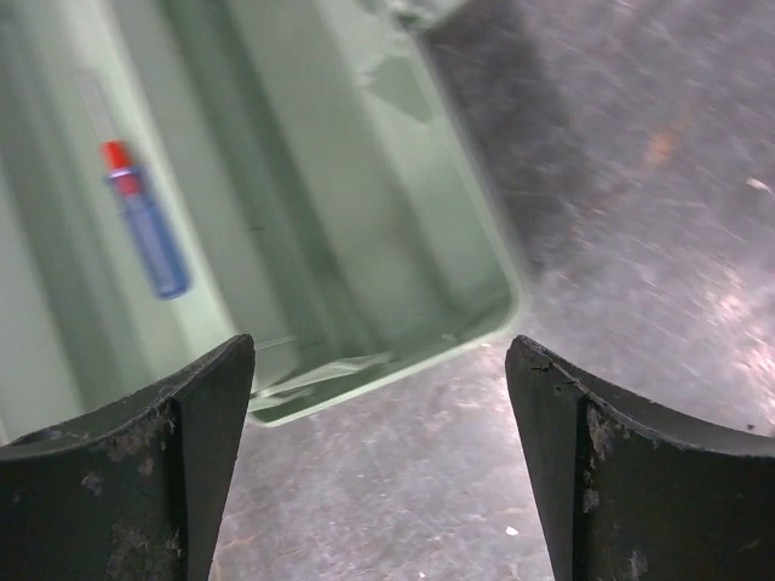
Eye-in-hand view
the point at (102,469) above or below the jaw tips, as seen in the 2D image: below
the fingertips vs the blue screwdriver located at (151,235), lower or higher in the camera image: lower
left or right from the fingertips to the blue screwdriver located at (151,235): left
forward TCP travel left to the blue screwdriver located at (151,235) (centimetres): 15.3
